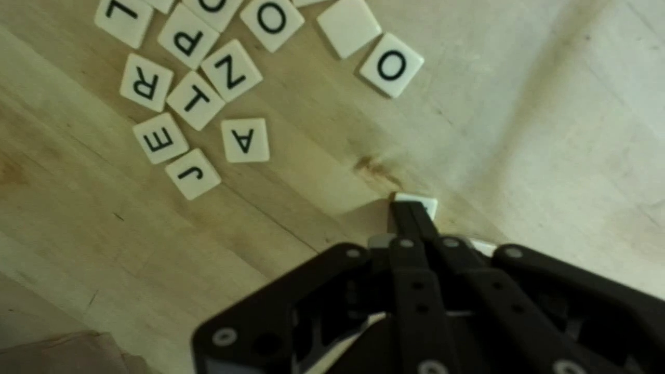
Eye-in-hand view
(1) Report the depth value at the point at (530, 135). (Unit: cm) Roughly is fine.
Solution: 16 cm
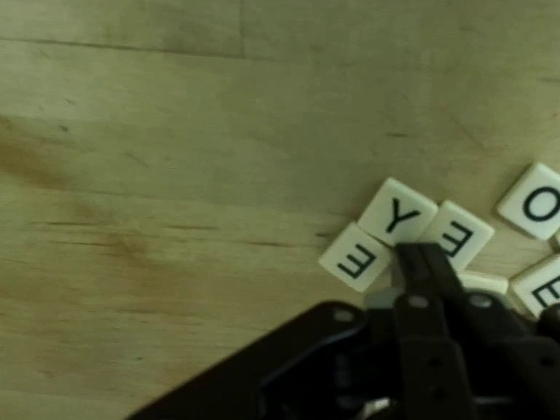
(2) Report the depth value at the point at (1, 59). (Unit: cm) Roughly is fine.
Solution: 17 cm
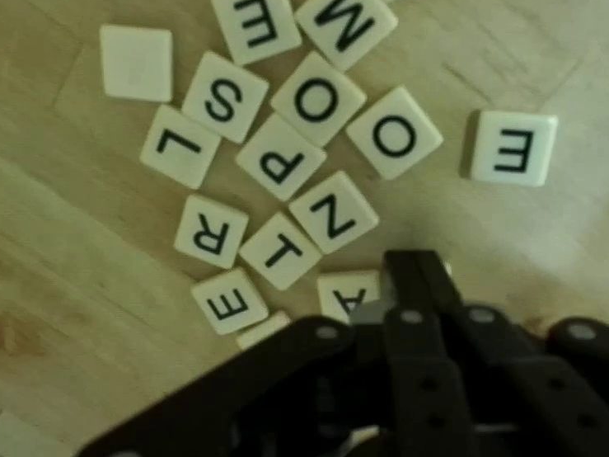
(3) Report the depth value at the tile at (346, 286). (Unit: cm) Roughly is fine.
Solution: 18 cm
